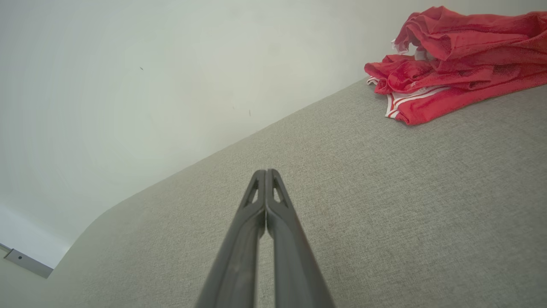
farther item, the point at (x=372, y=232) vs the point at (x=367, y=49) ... The point at (x=367, y=49).
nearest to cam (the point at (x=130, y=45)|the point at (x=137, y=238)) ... The point at (x=137, y=238).
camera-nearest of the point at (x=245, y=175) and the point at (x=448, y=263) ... The point at (x=448, y=263).
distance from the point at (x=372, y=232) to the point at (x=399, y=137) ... 12.4 cm.
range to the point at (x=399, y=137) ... 23.8 cm.
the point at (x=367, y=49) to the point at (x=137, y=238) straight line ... 66.0 cm.
